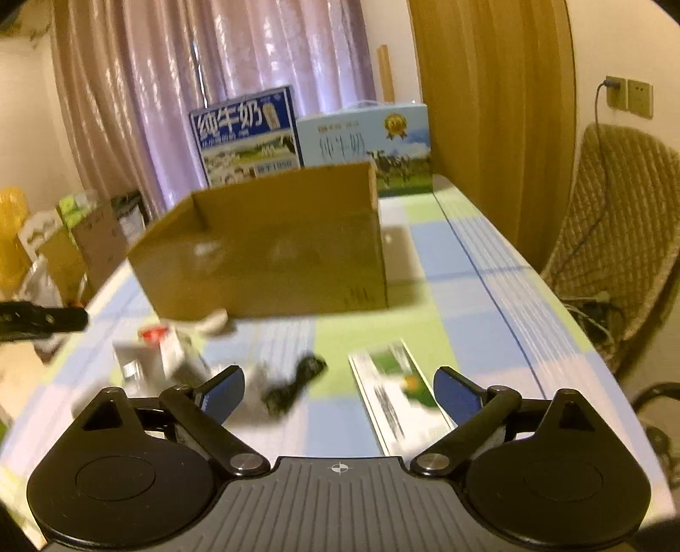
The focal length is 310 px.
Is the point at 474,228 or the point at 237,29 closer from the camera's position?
the point at 474,228

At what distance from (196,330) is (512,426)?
411 millimetres

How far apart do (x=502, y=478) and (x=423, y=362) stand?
27.2cm

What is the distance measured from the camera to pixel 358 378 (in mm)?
269

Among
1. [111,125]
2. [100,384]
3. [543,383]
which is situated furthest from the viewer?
[111,125]

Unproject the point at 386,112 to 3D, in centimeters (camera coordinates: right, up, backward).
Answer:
(9.9, 36.4, -56.3)

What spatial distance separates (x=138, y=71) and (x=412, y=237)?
171.9cm

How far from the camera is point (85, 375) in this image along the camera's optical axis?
0.36 meters

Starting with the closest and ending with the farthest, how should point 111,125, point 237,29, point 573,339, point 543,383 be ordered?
point 543,383
point 573,339
point 237,29
point 111,125

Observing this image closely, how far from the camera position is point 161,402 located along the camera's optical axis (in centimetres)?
7.7

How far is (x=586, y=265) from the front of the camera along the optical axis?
677mm

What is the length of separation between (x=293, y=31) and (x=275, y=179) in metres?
1.24

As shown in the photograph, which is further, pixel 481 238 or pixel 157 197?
pixel 157 197

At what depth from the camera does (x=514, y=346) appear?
11.80 inches

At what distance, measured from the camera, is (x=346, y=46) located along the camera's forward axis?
3.803ft

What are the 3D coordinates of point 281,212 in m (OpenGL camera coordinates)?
(-0.096, 0.140, -0.537)

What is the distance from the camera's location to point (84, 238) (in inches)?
39.50

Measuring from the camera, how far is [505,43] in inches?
21.50

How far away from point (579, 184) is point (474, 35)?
0.49 m

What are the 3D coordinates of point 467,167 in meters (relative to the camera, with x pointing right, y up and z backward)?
(0.350, 0.339, -0.761)

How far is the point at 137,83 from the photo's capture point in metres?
1.17

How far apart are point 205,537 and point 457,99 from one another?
0.87 m

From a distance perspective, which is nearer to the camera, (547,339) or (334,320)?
(547,339)
